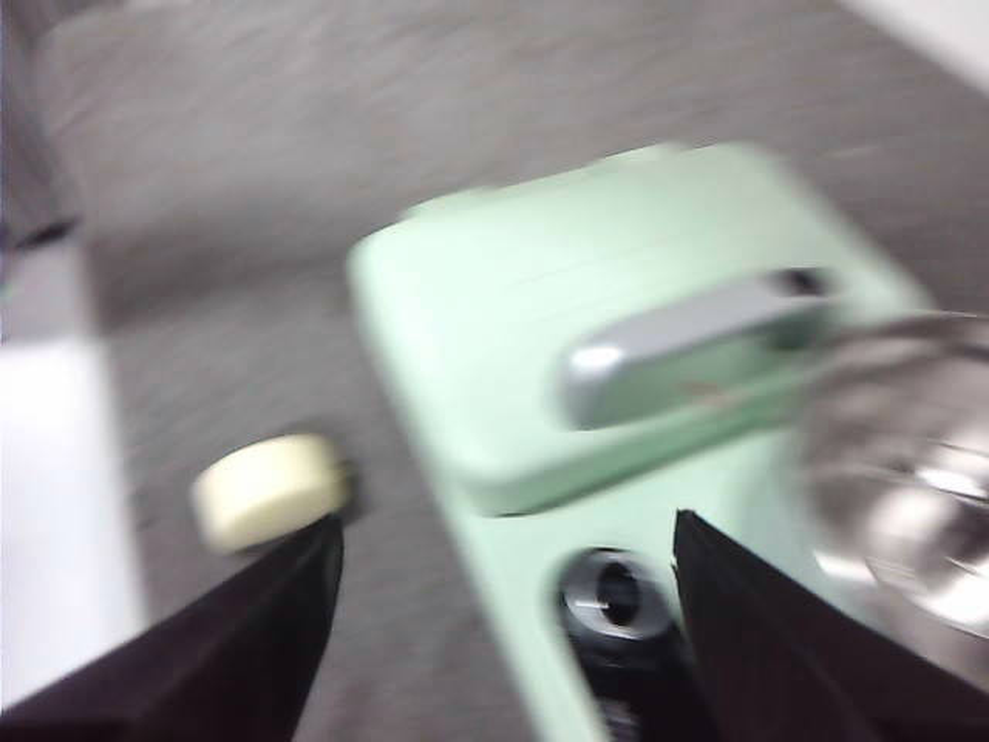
| fingertip distance (the smooth block at pixel (275, 486)) (meters) | 0.242 |
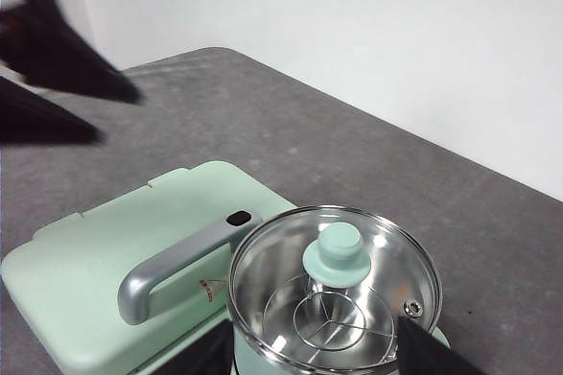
| fingertip distance (the lid at pixel (324, 277)) (meters) | 0.174 |
